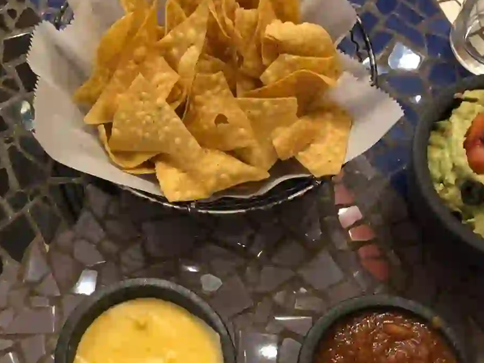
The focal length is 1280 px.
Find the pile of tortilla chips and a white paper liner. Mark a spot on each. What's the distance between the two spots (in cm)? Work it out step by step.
Pile of tortilla chips: pixel (215, 82), depth ≈ 66.4 cm
White paper liner: pixel (104, 11), depth ≈ 69.6 cm
Offset in the image plane ≈ 7.2 cm
Depth offset = 69.6 - 66.4 = 3.2 cm
Total distance = √(offset in the image plane² + depth offset²) = √(7.2² + 3.2²) = 7.9 cm
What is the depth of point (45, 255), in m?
0.673
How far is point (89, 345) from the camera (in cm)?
61.5
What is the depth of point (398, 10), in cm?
74.1
